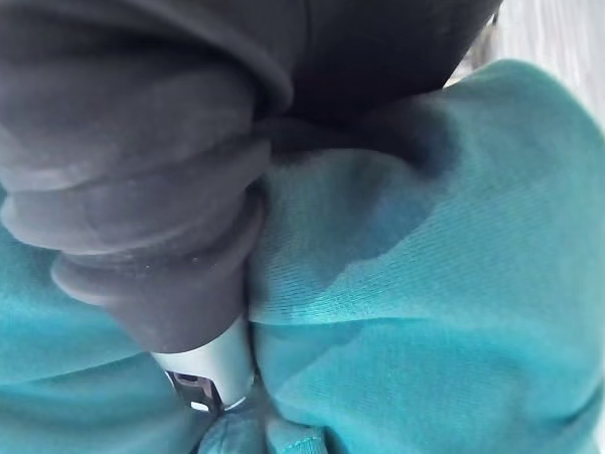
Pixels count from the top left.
<question>Now find how far point (14,419) is from the teal cloth at (428,293). Round it. Use a full sentence.</question>
<answer>The actual distance between the teal cloth at (428,293) and point (14,419) is close to 0.11 metres.</answer>
<question>Determine whether the teal cloth at (428,293) is located at a distance greater than 0.092 metres from the camera.</question>
<answer>No</answer>
<question>Depth to point (374,399), please. Round it. Tell me briefly.</question>
<answer>Point (374,399) is at a depth of 0.07 metres.</answer>
<question>So how far is point (284,426) from point (446,252)? Round it. Use a full sentence.</question>
<answer>The real-world distance between point (284,426) and point (446,252) is approximately 0.06 metres.</answer>
<question>What distance separates point (446,252) from the camera? Round it. Tell me briefly.</question>
<answer>The image puts point (446,252) at a depth of 0.06 metres.</answer>
<question>How much distance lies between point (190,285) and point (411,369), point to point? Round it. Tell me briefly.</question>
<answer>distance from point (190,285) to point (411,369) is roughly 0.05 metres</answer>
<question>Estimate the distance from the camera to point (284,426). Round it. Use a full sentence.</question>
<answer>Seen from the camera, point (284,426) lies at a depth of 0.08 metres.</answer>
